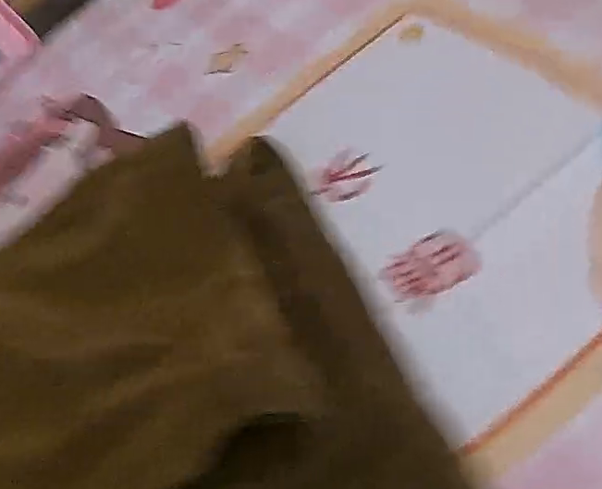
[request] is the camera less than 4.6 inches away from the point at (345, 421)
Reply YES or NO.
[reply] NO
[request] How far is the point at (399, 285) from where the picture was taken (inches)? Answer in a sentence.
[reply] Seen from the camera, the point at (399, 285) lies at a depth of 9.1 inches.
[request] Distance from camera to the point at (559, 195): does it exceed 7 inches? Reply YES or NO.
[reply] YES
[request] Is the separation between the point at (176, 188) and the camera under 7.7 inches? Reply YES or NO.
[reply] NO
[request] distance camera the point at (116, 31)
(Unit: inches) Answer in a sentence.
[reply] Measured from the camera, the point at (116, 31) is 18.5 inches away.
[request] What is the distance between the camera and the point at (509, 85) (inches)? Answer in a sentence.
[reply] The estimated depth of the point at (509, 85) from the camera is 10.4 inches.
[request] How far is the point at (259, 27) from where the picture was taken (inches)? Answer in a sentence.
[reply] The distance from the camera to the point at (259, 27) is 14.7 inches.
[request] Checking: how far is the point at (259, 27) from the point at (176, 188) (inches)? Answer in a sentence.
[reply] The estimated distance from the point at (176, 188) to the point at (259, 27) is 5.2 inches.
